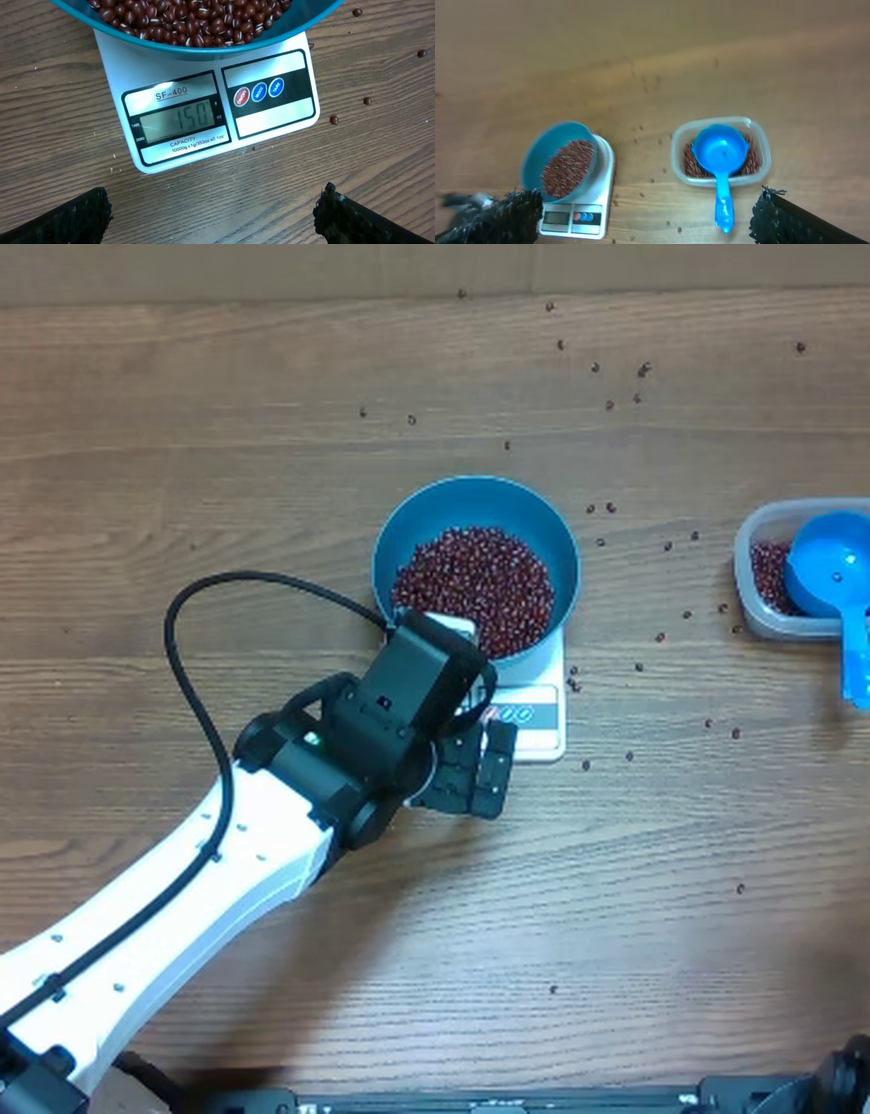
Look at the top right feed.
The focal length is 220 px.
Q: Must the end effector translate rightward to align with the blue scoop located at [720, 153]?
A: yes
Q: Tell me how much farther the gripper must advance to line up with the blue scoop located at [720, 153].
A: I'd say 28.0 cm.
